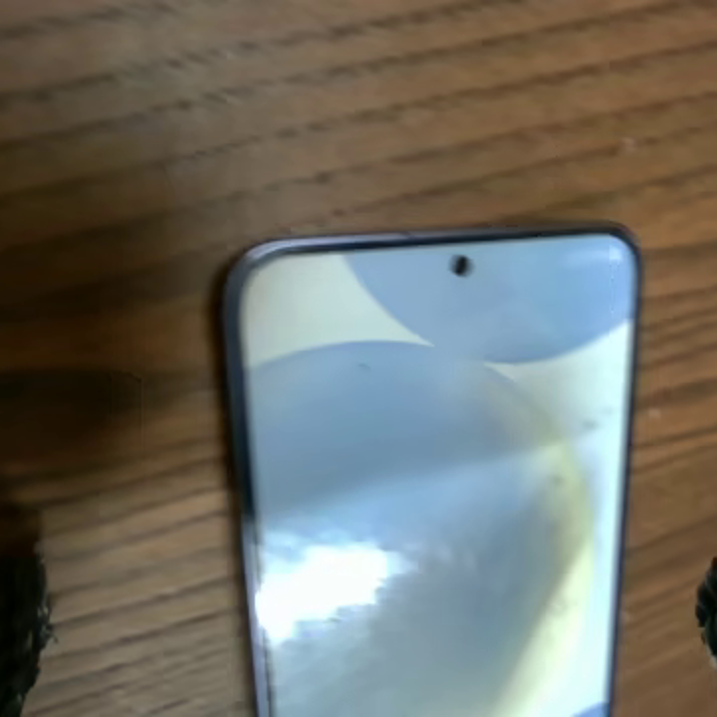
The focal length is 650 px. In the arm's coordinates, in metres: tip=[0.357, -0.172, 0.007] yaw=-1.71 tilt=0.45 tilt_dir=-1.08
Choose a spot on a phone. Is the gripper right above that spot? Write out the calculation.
Phone: pixel (431, 345)
Where the gripper would land: (323, 550)
Gap right in the image ≈ 0.018 m
Gap up in the image ≈ 0.033 m
Image right, in the arm's axes = (cos(yaw), sin(yaw)) = (cos(-1.71), sin(-1.71)) = (-0.139, -0.990)
Image up, in the arm's axes = (-sin(yaw), cos(yaw)) = (0.990, -0.139)
Move = gap right * image right + gap up * image up = 0.018 * (-0.139, -0.990) + 0.033 * (0.990, -0.139) = (0.030, -0.022) m
Goal = tip + move = (0.357, -0.172) + (0.030, -0.022) = (0.387, -0.194) m
Length of the move = sqrt(0.030^2 + (-0.022)^2) = 0.037 m
Lined up (within 0.02 m)? 0.037 >= 0.02, so no
